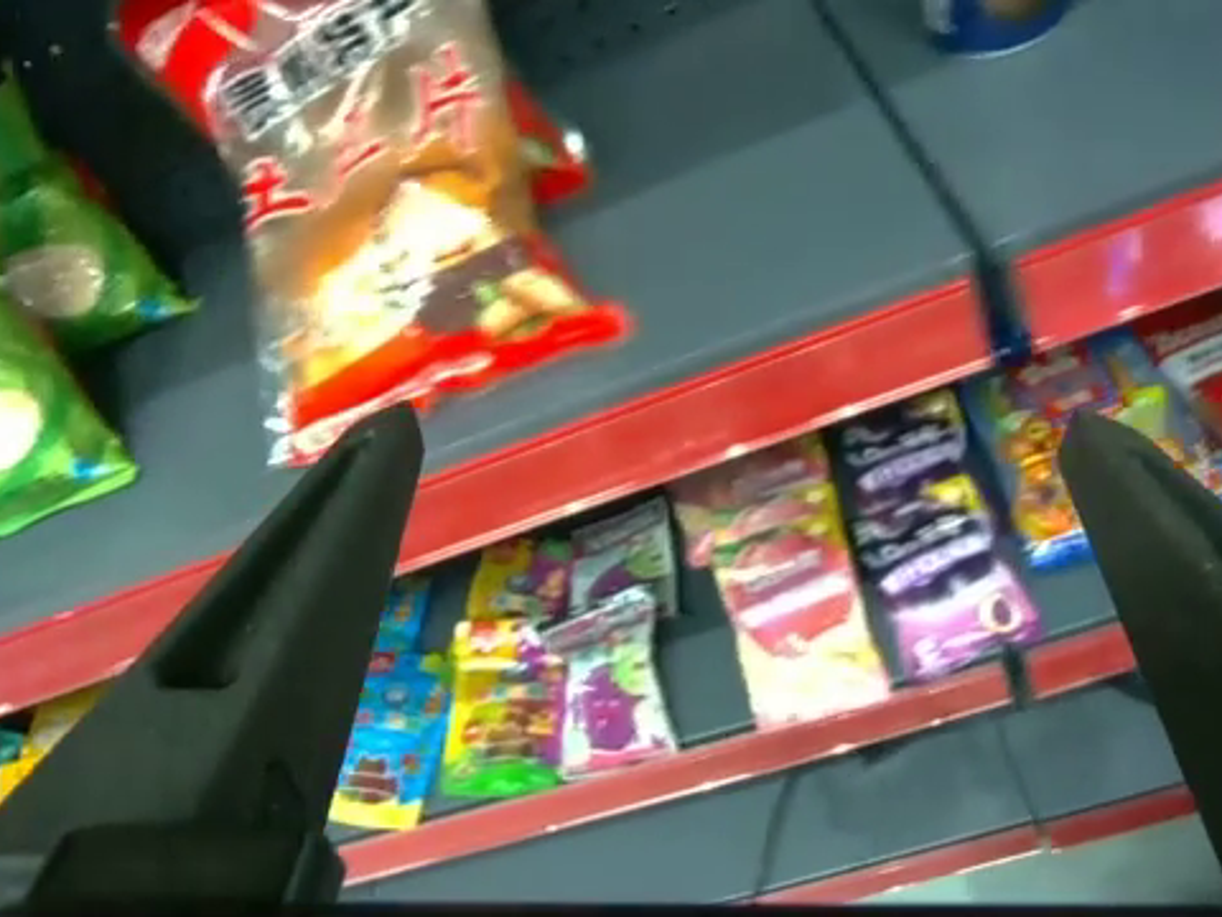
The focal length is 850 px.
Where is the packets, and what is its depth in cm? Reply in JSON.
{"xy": [800, 574], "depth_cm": 68.6}
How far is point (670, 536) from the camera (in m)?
0.780
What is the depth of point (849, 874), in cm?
93.7
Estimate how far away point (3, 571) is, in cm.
44.1
